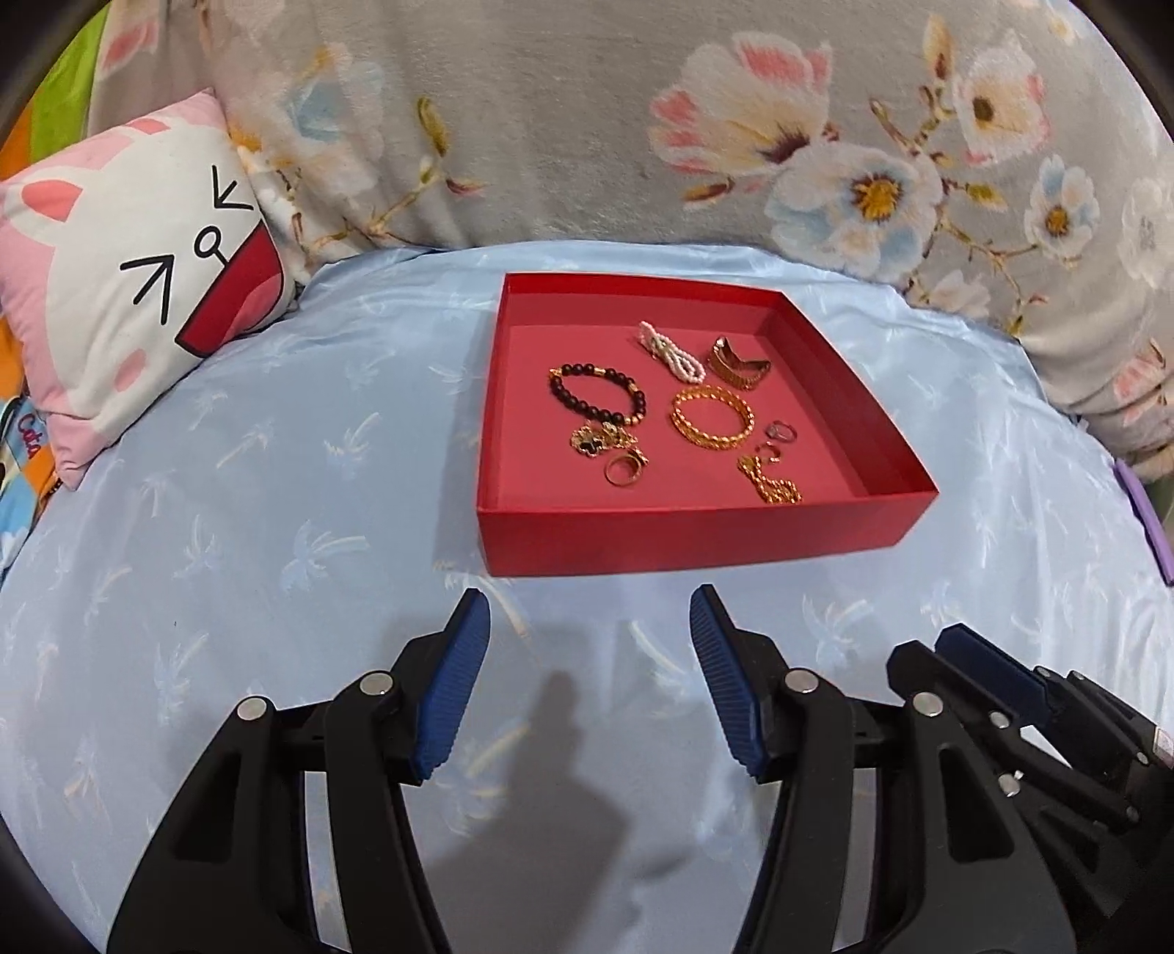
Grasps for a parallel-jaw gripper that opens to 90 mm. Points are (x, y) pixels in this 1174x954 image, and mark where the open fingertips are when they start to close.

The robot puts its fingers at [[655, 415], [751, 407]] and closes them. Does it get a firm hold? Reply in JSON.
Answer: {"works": true}

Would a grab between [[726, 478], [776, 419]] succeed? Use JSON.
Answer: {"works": false, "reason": "slips"}

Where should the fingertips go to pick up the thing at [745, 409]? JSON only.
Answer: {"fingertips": [[657, 401], [765, 437]]}

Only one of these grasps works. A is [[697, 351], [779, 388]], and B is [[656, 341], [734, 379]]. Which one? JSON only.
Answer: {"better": "A", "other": "finger_hits_object"}

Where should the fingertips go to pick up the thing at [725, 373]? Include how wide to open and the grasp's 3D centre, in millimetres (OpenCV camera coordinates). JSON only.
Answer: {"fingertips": [[696, 354], [779, 384]], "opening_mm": 70, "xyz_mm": [119, -85, 337]}

